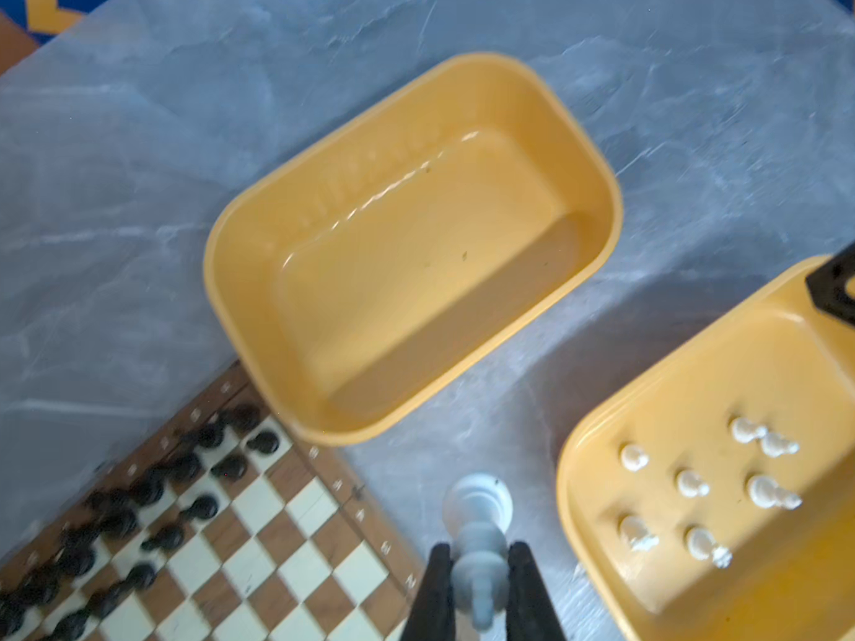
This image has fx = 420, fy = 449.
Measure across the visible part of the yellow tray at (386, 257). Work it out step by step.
Real size ≈ 24.5 cm
Edges: (243, 362), (577, 123)
Apparent size = √((577 − 243)² + (362 − 123)²) = 411 px
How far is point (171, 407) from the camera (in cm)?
30.1
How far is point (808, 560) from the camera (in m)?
0.268
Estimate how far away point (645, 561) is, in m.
0.281
